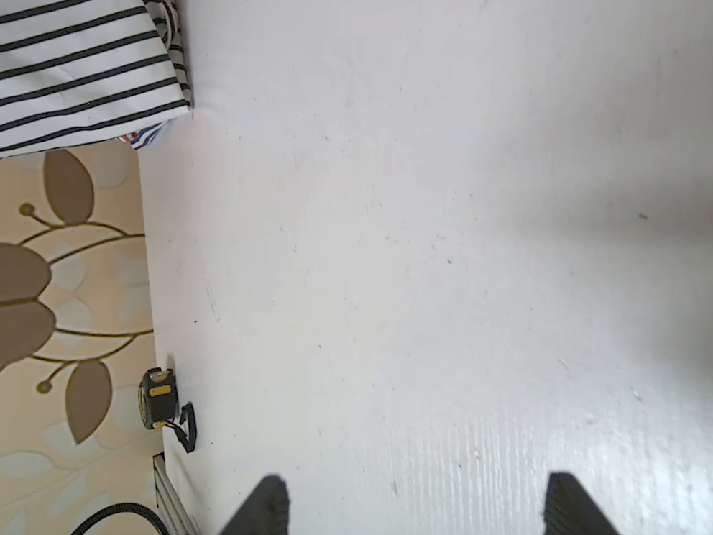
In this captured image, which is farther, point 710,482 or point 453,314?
point 453,314

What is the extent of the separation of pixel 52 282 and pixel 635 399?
81.3cm

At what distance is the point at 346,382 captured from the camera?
246 mm

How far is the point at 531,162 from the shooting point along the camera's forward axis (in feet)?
0.433

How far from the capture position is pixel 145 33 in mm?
408

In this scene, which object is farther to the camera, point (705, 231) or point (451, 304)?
point (451, 304)

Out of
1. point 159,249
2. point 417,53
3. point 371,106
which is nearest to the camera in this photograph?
point 417,53

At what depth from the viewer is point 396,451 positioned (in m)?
0.213

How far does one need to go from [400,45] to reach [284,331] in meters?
0.186

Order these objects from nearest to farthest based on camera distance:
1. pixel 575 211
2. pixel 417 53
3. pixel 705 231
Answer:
pixel 705 231, pixel 575 211, pixel 417 53

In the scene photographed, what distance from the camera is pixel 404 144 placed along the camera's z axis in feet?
0.595

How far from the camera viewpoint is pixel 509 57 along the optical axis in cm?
13.3

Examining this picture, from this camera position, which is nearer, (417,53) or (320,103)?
(417,53)

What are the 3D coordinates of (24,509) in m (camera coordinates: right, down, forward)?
(-0.454, 0.310, 0.761)

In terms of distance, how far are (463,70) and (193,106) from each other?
0.336 meters

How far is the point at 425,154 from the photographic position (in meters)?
0.172

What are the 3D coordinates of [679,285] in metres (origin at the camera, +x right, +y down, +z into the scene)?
(0.074, 0.004, 0.102)

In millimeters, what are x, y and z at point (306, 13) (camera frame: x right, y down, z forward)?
(-24, -119, 235)

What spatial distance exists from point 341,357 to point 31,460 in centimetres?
70.8

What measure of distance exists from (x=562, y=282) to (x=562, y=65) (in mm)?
55

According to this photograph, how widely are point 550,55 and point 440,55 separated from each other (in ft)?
0.148

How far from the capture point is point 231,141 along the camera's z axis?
349 millimetres

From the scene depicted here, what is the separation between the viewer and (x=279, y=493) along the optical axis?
9.4 centimetres
